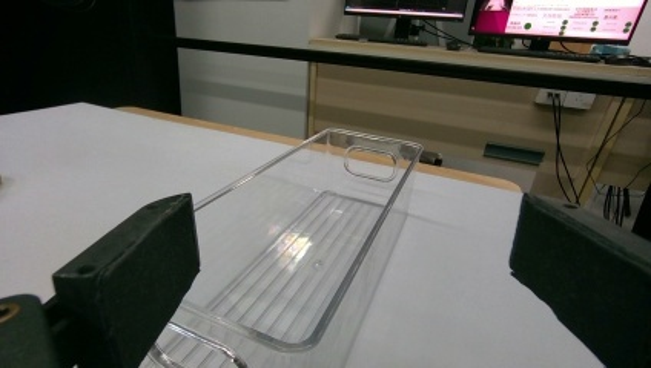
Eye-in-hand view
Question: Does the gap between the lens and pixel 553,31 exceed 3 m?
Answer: nope

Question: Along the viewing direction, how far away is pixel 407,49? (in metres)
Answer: Its depth is about 1.35 m.

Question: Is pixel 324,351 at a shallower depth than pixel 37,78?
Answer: yep

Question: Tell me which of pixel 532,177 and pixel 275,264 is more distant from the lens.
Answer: I'd go with pixel 532,177.

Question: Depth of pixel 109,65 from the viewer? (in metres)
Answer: Roughly 1.41 m from the viewpoint.

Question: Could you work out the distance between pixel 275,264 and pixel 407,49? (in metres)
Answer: About 1.30 m.

